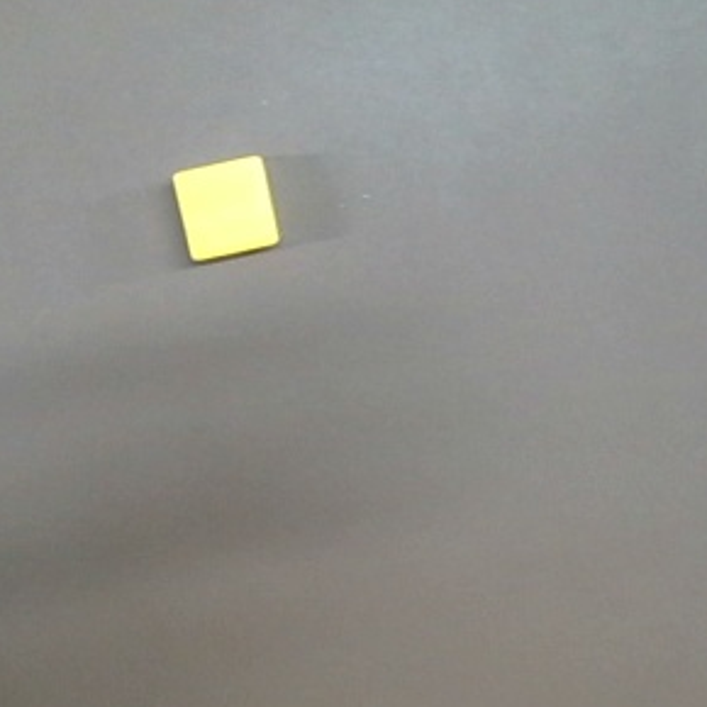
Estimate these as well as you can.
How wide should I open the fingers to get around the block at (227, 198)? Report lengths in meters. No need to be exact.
roughly 0.05 meters

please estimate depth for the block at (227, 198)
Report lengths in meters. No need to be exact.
I'd say 0.54 meters.

